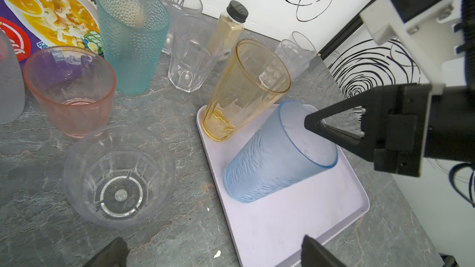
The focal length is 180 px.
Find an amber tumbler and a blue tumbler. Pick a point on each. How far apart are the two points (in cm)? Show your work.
Amber tumbler: at (247, 86), depth ≈ 21.2 cm
Blue tumbler: at (275, 161), depth ≈ 19.1 cm
Offset across the image ≈ 8.1 cm
Depth offset = 21.2 − 19.1 = 2.1 cm
Total distance = √(offset across the image² + depth offset²) = √(8.1² + 2.1²) = 8.4 cm
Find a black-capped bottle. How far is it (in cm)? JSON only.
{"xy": [229, 27], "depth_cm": 36.7}
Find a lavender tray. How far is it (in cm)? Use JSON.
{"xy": [295, 229], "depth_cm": 31.3}
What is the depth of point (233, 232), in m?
0.26
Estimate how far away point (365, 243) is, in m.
0.38
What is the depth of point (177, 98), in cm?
33.0
